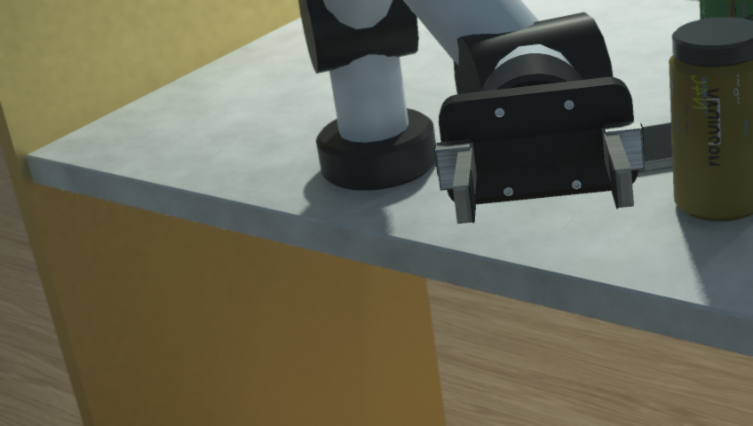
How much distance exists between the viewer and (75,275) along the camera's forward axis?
1.246m

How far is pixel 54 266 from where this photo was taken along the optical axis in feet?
4.013

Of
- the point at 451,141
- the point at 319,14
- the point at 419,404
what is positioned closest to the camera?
the point at 451,141

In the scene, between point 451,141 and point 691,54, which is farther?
point 691,54

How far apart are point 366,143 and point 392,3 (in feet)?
0.381

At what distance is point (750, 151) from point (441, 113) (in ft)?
1.025

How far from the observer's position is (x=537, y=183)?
2.051 ft

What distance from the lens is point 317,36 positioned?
0.942m

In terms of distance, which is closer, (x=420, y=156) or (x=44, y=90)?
(x=420, y=156)

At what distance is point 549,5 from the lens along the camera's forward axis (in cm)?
136.1

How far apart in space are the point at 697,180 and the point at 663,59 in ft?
1.102

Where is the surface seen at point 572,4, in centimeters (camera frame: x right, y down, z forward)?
(21.2, -22.6, 135.2)

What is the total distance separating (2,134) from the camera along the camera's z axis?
1164 millimetres

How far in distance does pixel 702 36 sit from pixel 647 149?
15.9cm

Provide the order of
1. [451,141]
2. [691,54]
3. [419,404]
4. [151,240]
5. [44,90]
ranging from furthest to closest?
[419,404] → [151,240] → [44,90] → [691,54] → [451,141]

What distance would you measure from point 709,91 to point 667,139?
0.536ft

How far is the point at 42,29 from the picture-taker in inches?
45.84

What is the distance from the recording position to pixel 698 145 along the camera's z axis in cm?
84.7

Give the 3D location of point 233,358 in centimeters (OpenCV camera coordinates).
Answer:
(-16.7, 17.0, 145.7)

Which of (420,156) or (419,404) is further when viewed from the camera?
(419,404)

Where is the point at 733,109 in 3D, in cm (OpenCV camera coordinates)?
(23.7, -6.9, 82.8)

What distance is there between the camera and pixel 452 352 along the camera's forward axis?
7.247ft
